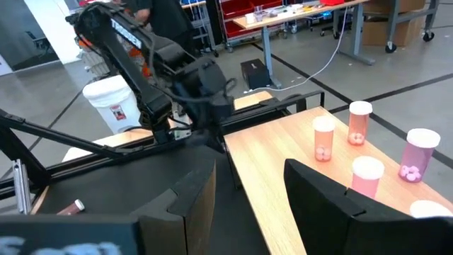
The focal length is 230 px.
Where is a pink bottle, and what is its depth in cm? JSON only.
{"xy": [423, 138], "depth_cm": 23.9}
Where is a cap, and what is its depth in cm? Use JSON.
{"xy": [369, 167], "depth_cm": 22.4}
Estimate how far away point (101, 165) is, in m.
0.663
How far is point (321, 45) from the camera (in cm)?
369.6
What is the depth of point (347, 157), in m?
0.319
